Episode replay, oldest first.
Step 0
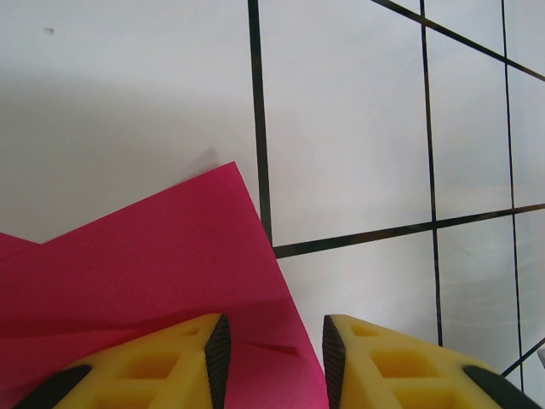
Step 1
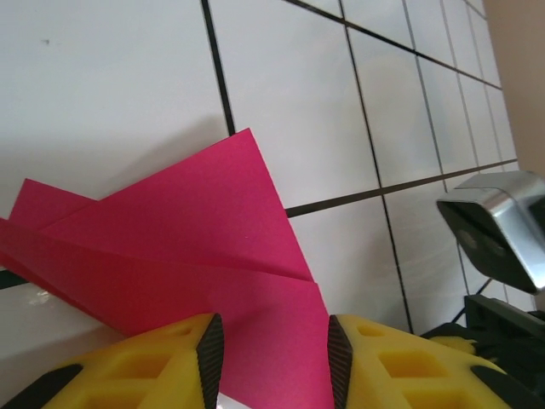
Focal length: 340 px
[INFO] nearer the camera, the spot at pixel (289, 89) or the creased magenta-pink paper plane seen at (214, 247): The creased magenta-pink paper plane seen at (214, 247)
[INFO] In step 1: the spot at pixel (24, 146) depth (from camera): 80 mm
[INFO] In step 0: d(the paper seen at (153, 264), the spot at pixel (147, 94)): 44 mm
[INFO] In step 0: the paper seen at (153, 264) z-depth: 86 mm
